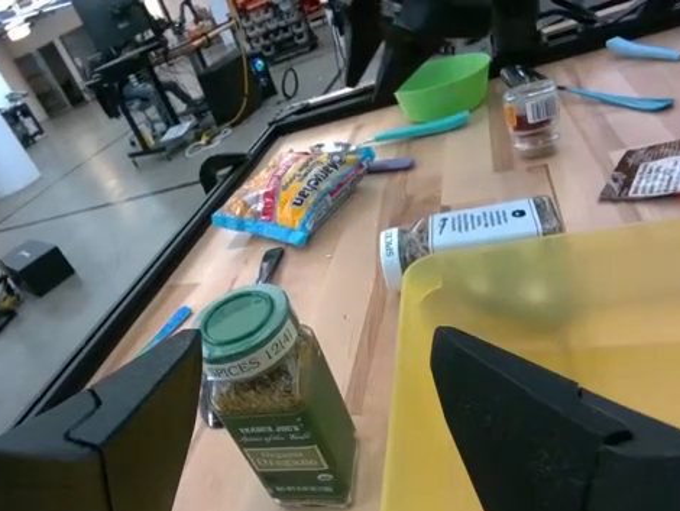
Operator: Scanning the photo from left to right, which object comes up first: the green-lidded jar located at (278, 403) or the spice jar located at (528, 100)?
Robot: the green-lidded jar
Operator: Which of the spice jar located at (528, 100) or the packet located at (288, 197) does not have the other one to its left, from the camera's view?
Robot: the packet
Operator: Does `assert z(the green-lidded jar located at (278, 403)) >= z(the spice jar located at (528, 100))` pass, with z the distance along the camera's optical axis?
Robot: no
